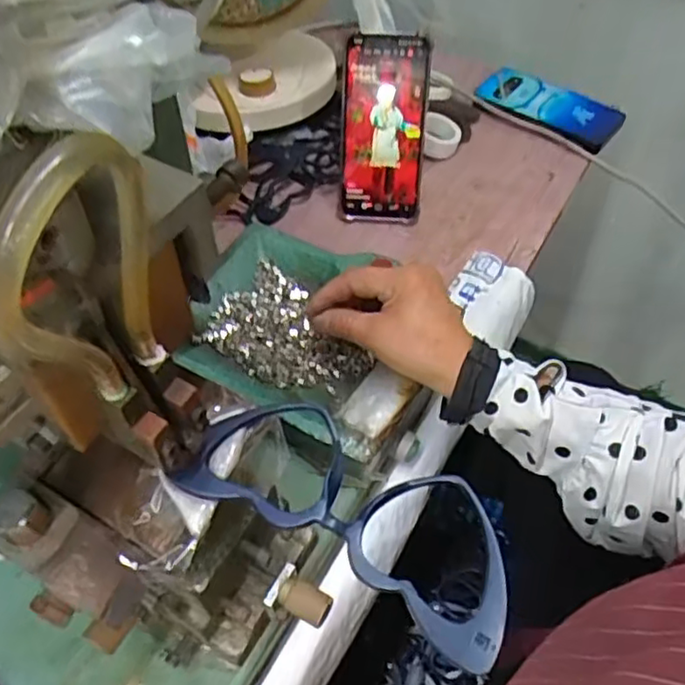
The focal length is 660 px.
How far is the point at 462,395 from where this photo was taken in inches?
16.21

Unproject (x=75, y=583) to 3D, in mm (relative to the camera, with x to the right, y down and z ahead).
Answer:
(-105, 95, 259)

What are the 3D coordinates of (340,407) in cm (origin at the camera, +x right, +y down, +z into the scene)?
(-0.1, 4.5, 44.9)

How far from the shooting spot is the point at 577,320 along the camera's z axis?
1.214 meters

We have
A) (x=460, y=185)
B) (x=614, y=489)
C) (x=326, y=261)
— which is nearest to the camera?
(x=614, y=489)

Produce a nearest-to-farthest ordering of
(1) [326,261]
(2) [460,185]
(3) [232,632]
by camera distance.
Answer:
(3) [232,632] < (1) [326,261] < (2) [460,185]

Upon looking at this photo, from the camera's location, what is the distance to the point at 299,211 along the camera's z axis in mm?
660

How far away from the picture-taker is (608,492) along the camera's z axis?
40.6 cm

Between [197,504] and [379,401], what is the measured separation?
0.612 ft

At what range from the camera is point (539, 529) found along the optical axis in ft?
3.128

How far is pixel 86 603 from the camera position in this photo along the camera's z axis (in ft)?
0.849

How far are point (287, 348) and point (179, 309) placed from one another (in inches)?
8.35

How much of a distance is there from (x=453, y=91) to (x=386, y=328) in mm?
474

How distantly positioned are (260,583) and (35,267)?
24.1 centimetres

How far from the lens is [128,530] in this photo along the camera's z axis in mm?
275

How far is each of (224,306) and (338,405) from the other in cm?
12.2

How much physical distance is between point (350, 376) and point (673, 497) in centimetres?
21.6

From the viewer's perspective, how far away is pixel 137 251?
209 millimetres

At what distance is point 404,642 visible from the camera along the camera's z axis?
732 millimetres

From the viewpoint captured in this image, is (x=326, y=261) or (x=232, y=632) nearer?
(x=232, y=632)

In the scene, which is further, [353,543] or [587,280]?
[587,280]

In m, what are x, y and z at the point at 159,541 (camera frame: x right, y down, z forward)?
(-0.076, 0.082, 0.271)
